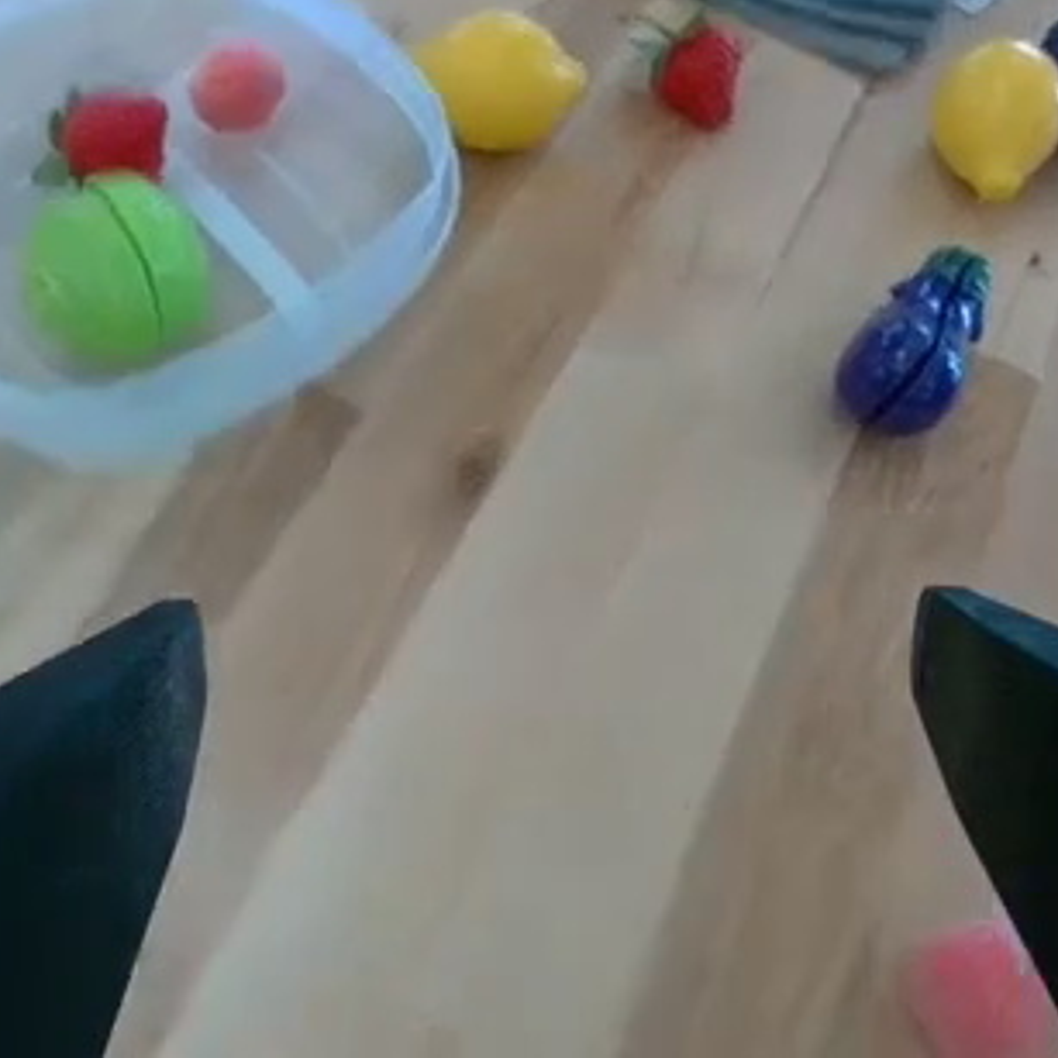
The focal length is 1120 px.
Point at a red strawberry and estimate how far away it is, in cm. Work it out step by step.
Pixel: (697, 63)
Opposite edges: (680, 112), (724, 34)
Apparent size = √((724 − 680)² + (112 − 34)²) = 90 px
Physical size ≈ 2.9 cm
Depth = focal length × physical size / apparent size = 1120 × 2.9 / 90 = 36.1 cm
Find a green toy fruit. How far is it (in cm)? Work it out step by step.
Pixel: (115, 280)
Opposite edges: (115, 177), (115, 367)
Apparent size = 367 − 177 = 190 px
Physical size ≈ 5.3 cm
Depth = focal length × physical size / apparent size = 1120 × 5.3 / 190 = 31.2 cm
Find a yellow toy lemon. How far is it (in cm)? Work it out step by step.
Pixel: (1004, 91)
Opposite edges: (953, 66), (1046, 158)
Apparent size = √((1046 − 953)² + (158 − 66)²) = 131 px
Physical size ≈ 4.4 cm
Depth = focal length × physical size / apparent size = 1120 × 4.4 / 131 = 37.6 cm
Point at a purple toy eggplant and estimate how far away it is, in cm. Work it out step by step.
Pixel: (904, 367)
Opposite edges: (884, 310), (968, 377)
Apparent size = √((968 − 884)² + (377 − 310)²) = 107 px
Physical size ≈ 3.0 cm
Depth = focal length × physical size / apparent size = 1120 × 3.0 / 107 = 31.4 cm
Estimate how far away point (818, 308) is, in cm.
36.4
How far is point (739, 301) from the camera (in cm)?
36.3
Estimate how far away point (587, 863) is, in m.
0.271
